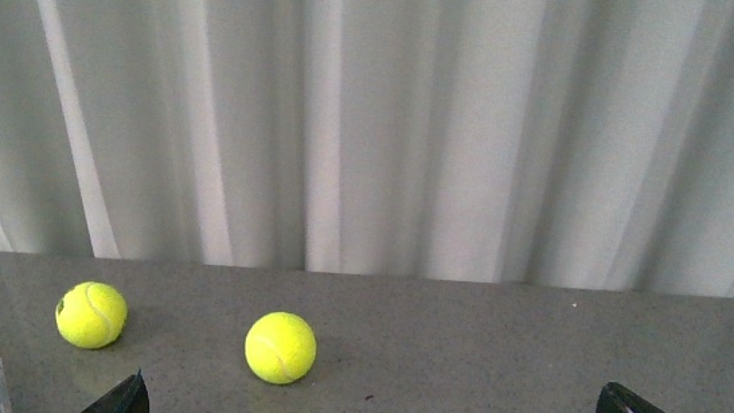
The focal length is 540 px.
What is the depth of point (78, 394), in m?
0.506
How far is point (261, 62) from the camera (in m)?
0.599
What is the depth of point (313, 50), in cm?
57.2
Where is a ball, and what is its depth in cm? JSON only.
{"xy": [93, 308], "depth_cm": 53.7}
